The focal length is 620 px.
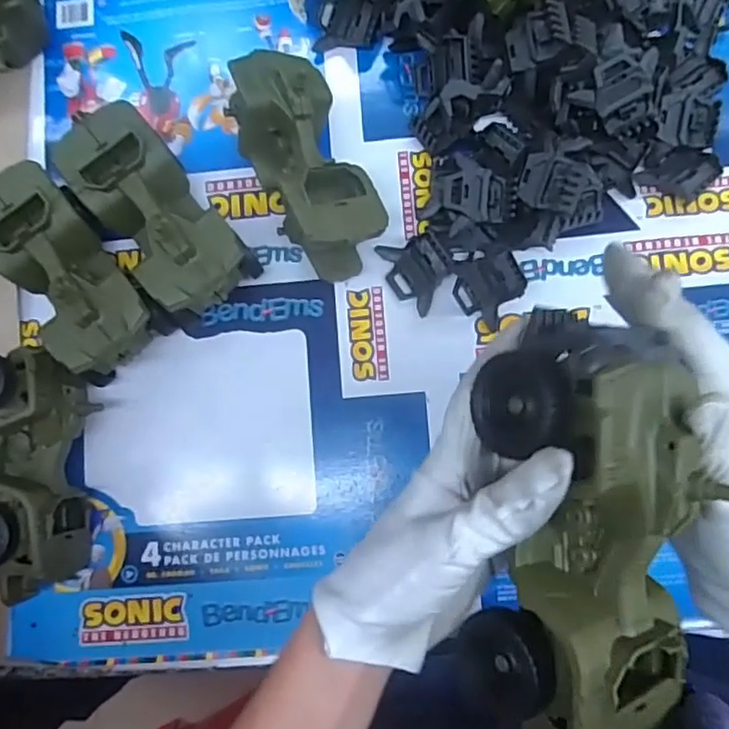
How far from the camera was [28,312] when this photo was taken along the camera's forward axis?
54.1 cm

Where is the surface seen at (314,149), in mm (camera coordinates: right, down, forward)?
(-39, -170, 493)

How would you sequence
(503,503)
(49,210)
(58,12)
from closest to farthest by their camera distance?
1. (503,503)
2. (49,210)
3. (58,12)

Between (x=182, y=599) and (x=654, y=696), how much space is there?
366 millimetres

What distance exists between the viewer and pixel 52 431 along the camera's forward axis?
47.8cm

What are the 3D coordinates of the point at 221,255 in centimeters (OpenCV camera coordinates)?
(-10.7, -8.2, 46.9)

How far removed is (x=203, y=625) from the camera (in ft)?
1.64

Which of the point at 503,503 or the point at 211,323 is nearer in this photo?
the point at 503,503

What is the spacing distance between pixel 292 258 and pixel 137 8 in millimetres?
280

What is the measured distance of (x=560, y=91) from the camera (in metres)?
0.48

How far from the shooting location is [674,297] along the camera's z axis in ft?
0.83

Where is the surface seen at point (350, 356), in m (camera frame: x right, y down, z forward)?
(-0.012, -0.007, 0.520)

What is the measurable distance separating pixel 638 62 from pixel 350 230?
24.4cm

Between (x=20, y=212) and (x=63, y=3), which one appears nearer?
(x=20, y=212)

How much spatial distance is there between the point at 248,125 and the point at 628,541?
15.92 inches

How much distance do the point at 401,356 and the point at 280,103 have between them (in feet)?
0.72

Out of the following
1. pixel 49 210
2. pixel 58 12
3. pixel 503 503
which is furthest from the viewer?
pixel 58 12

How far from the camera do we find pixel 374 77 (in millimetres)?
569

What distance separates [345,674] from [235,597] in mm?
257

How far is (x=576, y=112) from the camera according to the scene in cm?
48.9

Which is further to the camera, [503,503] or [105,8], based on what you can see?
[105,8]

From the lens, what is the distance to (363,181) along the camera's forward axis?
493mm

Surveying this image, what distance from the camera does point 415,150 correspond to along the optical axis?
1.774 feet
